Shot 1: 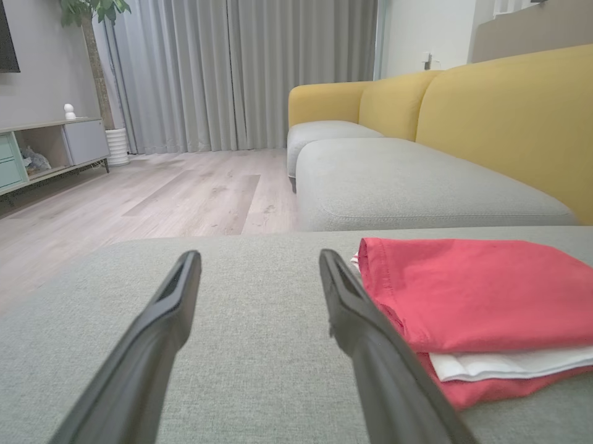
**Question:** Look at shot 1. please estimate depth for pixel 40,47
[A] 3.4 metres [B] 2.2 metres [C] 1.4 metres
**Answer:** [B]

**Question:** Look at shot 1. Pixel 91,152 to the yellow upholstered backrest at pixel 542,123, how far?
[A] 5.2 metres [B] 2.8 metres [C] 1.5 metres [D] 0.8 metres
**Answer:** [B]

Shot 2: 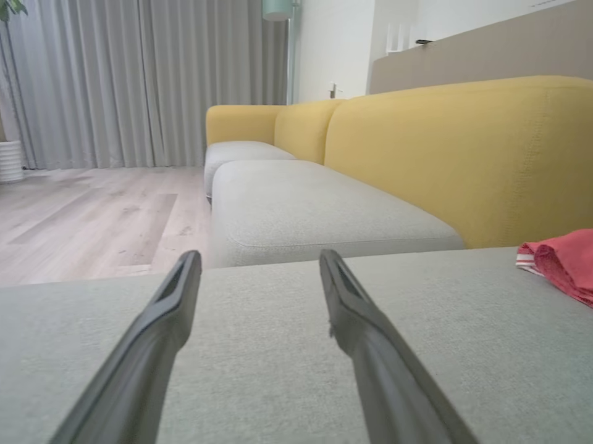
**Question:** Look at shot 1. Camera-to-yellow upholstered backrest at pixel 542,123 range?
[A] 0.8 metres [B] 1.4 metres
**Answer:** [A]

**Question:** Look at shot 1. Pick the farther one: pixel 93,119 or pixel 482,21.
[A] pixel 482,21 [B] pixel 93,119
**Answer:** [B]

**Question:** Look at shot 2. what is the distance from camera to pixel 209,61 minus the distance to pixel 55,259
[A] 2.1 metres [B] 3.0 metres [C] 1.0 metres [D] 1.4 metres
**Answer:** [A]

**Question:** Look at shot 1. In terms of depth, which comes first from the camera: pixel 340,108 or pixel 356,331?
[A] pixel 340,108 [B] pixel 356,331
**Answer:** [B]

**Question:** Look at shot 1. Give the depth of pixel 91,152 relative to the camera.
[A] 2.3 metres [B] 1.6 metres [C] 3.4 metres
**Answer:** [A]

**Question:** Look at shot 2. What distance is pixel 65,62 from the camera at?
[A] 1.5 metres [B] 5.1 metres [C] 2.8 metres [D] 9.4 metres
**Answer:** [C]

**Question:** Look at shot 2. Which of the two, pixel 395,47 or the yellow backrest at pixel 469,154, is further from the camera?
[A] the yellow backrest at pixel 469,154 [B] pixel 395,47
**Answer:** [B]

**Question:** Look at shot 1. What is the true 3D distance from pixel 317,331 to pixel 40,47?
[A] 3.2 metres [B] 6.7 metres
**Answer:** [A]

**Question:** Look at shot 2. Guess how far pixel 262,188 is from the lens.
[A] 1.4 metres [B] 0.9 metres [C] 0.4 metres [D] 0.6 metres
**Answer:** [B]

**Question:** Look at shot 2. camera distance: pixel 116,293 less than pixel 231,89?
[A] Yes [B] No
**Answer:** [A]

